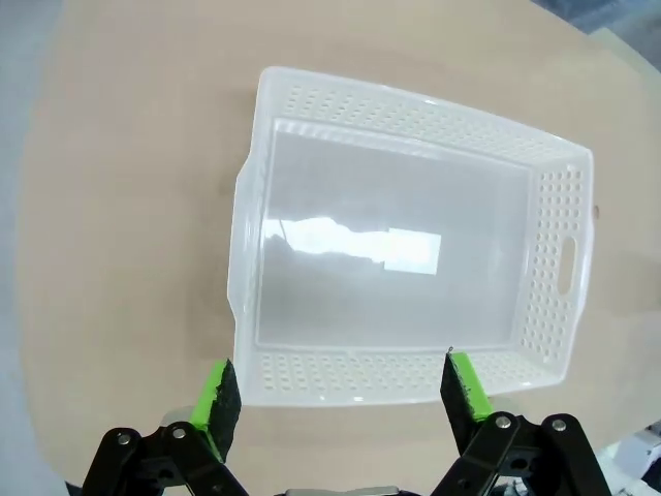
[request] I'd like to know which is nearer the camera: the surface at (320, 476) or the surface at (76, 272).
[reply] The surface at (76, 272) is in front.
[request] Estimate depth: the surface at (59, 399).
[reply] Looks like 26.7 centimetres.
[request] Straight-line distance, the surface at (76, 272) to the basket near (413, 103)?
[reply] Roughly 29.4 centimetres in a straight line.
[request] the basket near (413, 103) further than 30 centimetres from cam
True or false?
[reply] false
